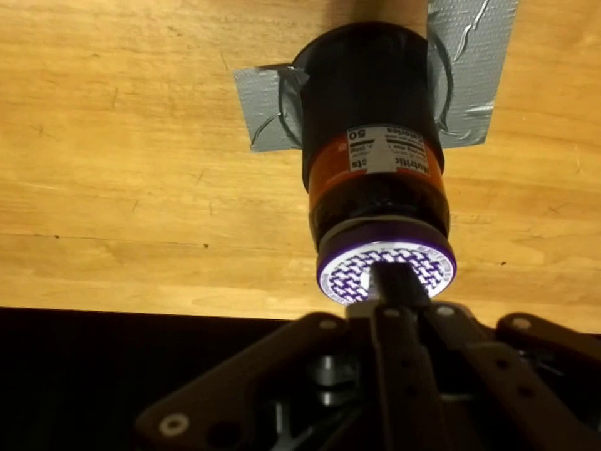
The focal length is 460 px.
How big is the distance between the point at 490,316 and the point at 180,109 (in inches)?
17.98

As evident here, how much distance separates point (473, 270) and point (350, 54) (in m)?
0.317

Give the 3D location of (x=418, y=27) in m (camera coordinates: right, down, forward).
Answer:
(0.069, -0.116, 0.267)

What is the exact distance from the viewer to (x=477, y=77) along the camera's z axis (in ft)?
0.950

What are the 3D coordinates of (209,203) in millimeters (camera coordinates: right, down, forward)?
(-79, -19, 402)

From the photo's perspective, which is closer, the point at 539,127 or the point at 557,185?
the point at 539,127

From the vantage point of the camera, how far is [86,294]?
0.524m

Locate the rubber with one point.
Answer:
(384,221)

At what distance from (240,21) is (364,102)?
91mm

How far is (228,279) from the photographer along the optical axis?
502 millimetres

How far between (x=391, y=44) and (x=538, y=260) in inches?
12.74

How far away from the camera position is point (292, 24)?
0.267 meters

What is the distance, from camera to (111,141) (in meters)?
0.342

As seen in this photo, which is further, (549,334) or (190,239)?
(190,239)

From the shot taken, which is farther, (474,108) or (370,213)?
(474,108)

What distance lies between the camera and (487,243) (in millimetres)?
453

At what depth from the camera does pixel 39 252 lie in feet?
1.516

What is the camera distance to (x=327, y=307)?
54.7 cm
